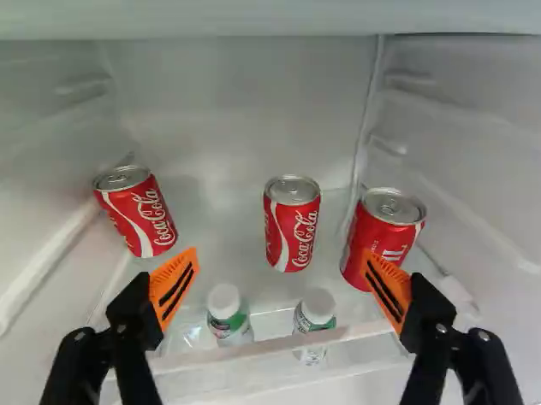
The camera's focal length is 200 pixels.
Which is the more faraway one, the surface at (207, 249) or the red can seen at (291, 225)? The surface at (207, 249).
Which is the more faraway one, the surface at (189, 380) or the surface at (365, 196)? The surface at (189, 380).
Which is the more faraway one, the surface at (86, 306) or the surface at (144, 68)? The surface at (144, 68).
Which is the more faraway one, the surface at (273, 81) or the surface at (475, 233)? The surface at (273, 81).
